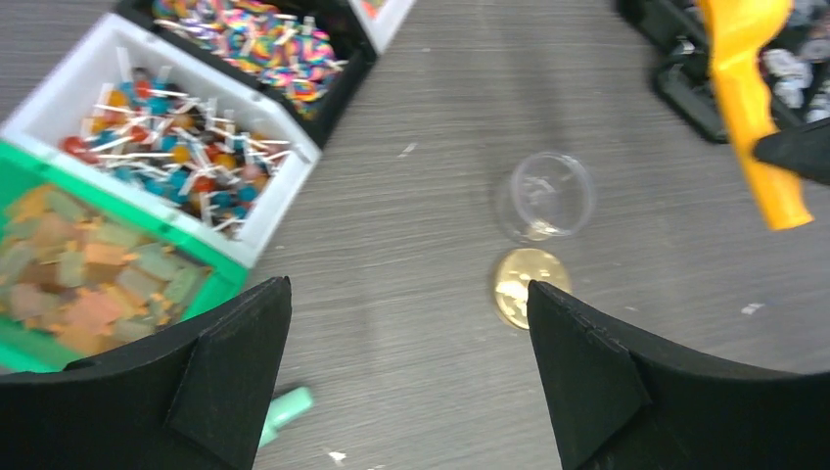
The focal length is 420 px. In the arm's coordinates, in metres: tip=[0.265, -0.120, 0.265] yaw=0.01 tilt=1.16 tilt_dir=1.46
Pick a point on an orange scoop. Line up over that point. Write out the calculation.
Orange scoop: pixel (742, 22)
Going straight down, the gripper lands at: (339, 329)
Gap right in the image ~ 0.203 m
Gap up in the image ~ 0.165 m
Image right, in the arm's axes = (cos(yaw), sin(yaw)) = (cos(0.01), sin(0.01)) = (1.000, 0.010)
Image up, in the arm's axes = (-sin(yaw), cos(yaw)) = (-0.010, 1.000)
Move = gap right * image right + gap up * image up = 0.203 * (1.000, 0.010) + 0.165 * (-0.010, 1.000) = (0.201, 0.167) m
New position = tip + move = (0.265, -0.120) + (0.201, 0.167) = (0.466, 0.047) m
Length of the move = sqrt(0.201**2 + 0.167**2) = 0.261 m
Lined up to begin with (within 0.02 m)? 0.261 >= 0.02, so no
